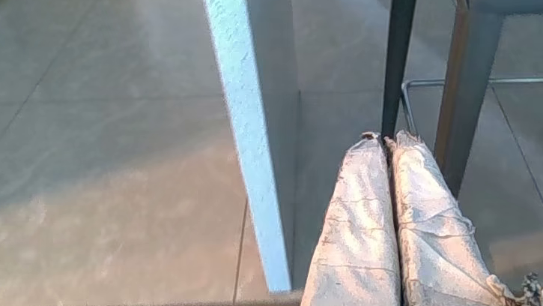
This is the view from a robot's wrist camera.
Q: Point (469, 206) and point (103, 30): distance?
A: 1.957 metres
B: 1.220 metres
C: 0.760 metres
D: 3.141 metres
A: B
Q: Tell me how far it is between point (17, 268) and point (377, 120).
A: 1.741 metres
B: 0.795 metres
A: B
Q: From where this photo was taken, how far away is point (263, 298)?
A: 0.540 metres
B: 0.825 metres
A: B
Q: Quick one: depth of point (485, 33)?
A: 0.256 metres
B: 0.445 metres
A: B
